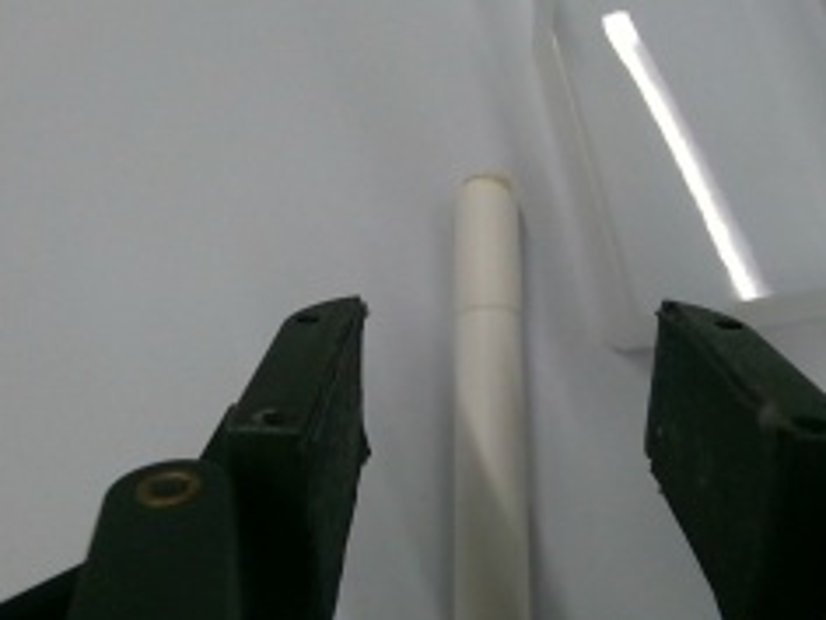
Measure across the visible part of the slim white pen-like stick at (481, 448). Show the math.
True size ~ 1.3 cm
Edges: (456, 448), (530, 448)
Size in the image = 530 - 456 = 74 px
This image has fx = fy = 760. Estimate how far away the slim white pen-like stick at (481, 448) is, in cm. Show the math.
Depth = focal length * true size / size in the image = 760 * 1.3 / 74 = 13.4 cm
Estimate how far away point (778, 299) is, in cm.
15.1
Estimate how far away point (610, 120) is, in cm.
16.6
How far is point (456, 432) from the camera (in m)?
0.142
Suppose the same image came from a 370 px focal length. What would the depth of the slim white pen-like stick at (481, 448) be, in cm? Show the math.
Depth = focal length * true size / size in the image = 370 * 1.3 / 74 = 6.5 cm
